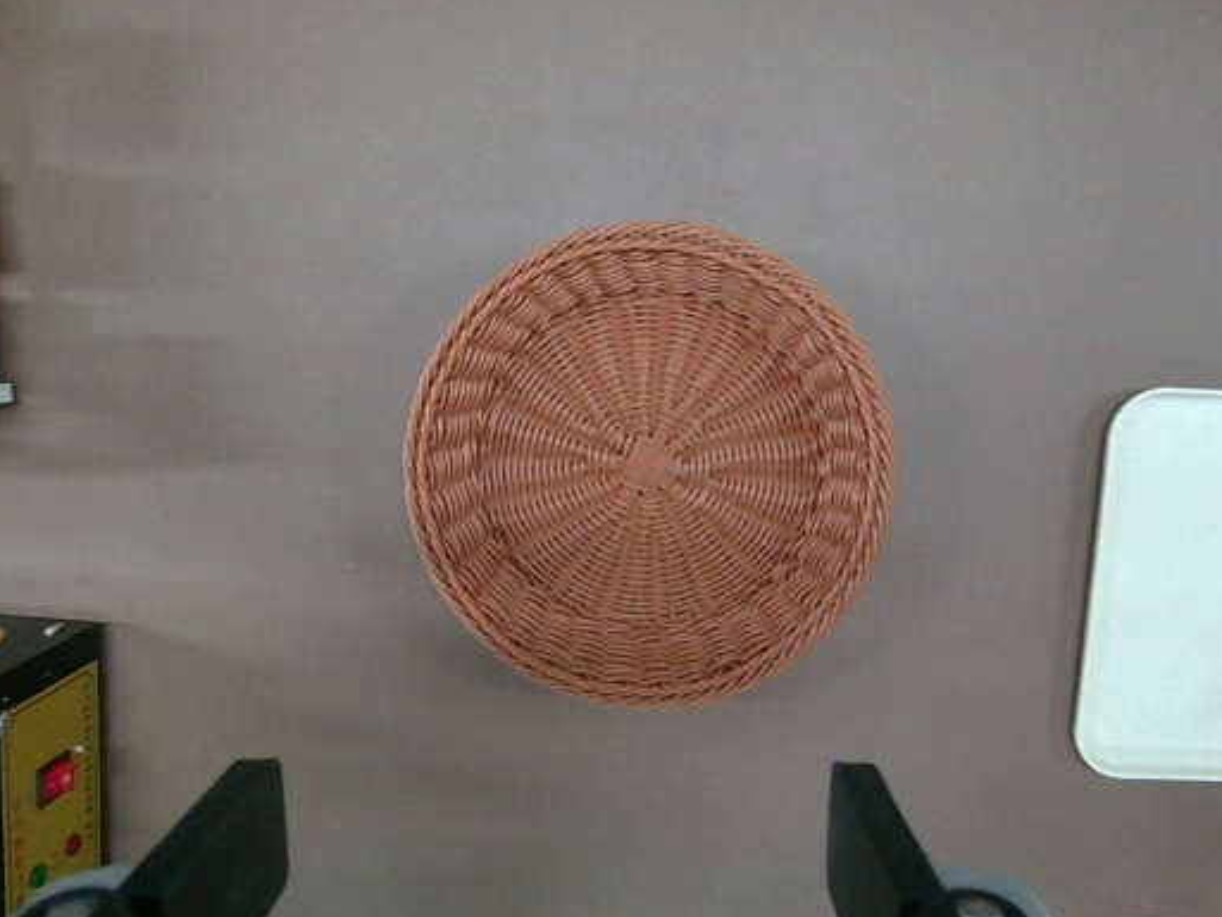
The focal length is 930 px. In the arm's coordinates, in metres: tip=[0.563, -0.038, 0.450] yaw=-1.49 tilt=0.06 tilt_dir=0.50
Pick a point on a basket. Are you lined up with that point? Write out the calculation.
Basket: at (651, 460)
Where the gripper would land: (627, 484)
Offset right in the picture ≈ 0.016 m
Offset up in the picture ≈ 0.015 m
Picture right, in the arm's axes = (cos(yaw), sin(yaw)) = (cos(-1.49), sin(-1.49)) = (0.081, -0.997)
Picture up, in the arm's axes = (-sin(yaw), cos(yaw)) = (0.997, 0.081)
Move = offset right × picture right + offset up × picture up = 0.016 × (0.081, -0.997) + 0.015 × (0.997, 0.081) = (0.016, -0.015) m
Target = tip + move = (0.563, -0.038) + (0.016, -0.015) = (0.579, -0.053) m
Distance to move = √(0.016² + (-0.015)²) = 0.022 m
Lined up (within 0.02 m)? 0.022 ≥ 0.02, so no
